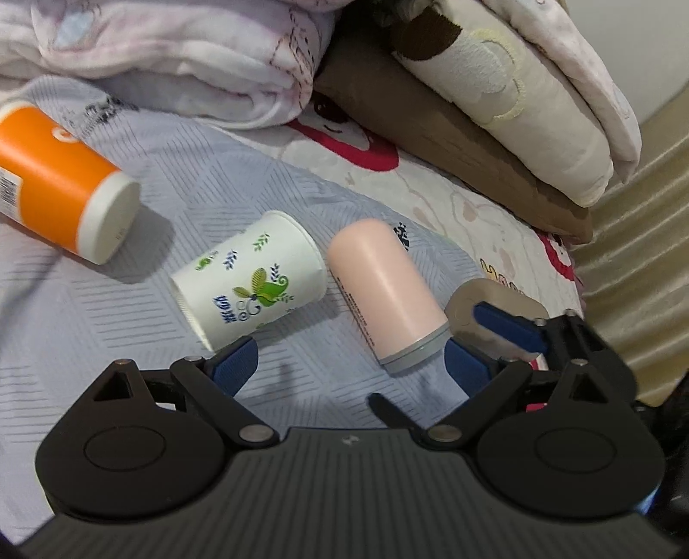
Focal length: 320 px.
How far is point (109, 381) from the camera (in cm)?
7.3
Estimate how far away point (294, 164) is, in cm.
33.3
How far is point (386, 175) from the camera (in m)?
0.41
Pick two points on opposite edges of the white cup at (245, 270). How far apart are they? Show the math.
Real size ≈ 5.6 cm
Opposite edges: (229, 238), (271, 322)
Apparent size = √((271 - 229)² + (322 - 238)²) = 94 px
